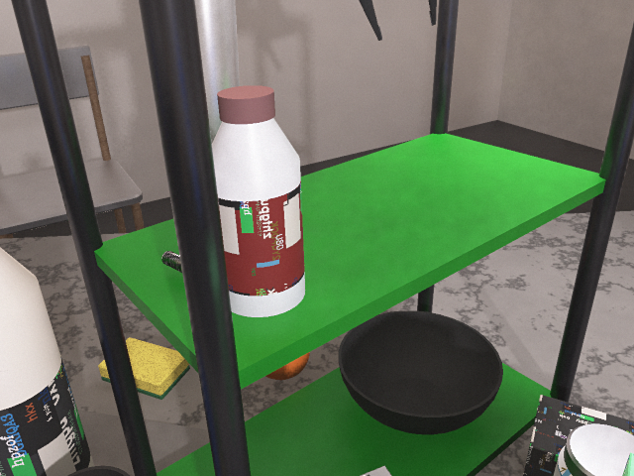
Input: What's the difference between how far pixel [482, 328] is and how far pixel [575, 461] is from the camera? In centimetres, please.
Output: About 36.4 centimeters further away.
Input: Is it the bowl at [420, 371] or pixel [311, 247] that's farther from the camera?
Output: The farther one is the bowl at [420, 371].
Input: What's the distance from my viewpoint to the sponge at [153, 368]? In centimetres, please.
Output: Maybe 65.3 centimeters.
